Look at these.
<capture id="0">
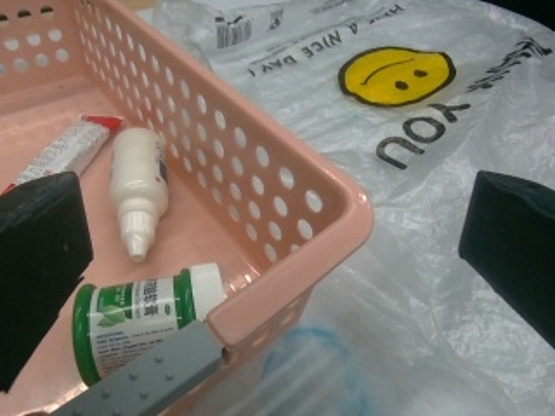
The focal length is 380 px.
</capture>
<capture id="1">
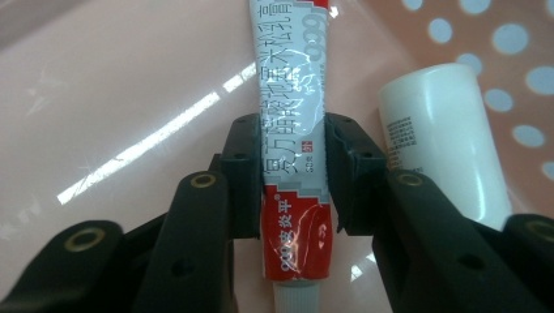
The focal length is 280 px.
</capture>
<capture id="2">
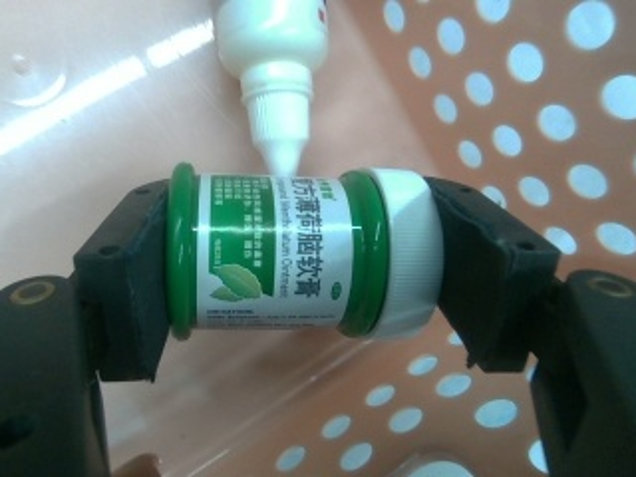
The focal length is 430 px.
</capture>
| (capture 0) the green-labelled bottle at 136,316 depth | 13.4 cm |
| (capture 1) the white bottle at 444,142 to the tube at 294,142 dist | 4.4 cm |
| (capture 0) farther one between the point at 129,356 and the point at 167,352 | the point at 129,356 |
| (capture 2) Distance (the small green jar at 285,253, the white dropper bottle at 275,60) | 6.0 cm |
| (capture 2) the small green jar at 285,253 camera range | 7.7 cm |
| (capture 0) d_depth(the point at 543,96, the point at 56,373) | 19.0 cm |
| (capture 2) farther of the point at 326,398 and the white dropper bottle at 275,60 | the point at 326,398 |
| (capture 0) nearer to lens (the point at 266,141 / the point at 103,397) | the point at 103,397 |
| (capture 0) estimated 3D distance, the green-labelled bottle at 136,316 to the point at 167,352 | 5.8 cm |
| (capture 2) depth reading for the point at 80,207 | 12.3 cm |
